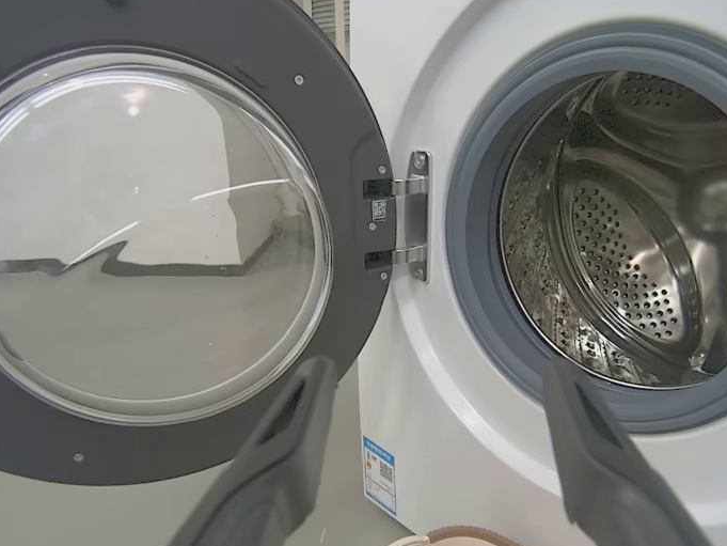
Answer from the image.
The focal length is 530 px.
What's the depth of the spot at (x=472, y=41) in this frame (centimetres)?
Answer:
Somewhere near 49.9 centimetres.
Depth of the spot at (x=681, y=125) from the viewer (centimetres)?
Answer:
The camera is 67.3 centimetres from the spot at (x=681, y=125).
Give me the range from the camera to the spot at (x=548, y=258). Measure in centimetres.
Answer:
That's 84.3 centimetres.
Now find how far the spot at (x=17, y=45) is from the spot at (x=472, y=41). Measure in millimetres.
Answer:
Best guess: 356 millimetres.
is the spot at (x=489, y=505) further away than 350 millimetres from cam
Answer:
yep
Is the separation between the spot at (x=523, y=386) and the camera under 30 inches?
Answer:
yep
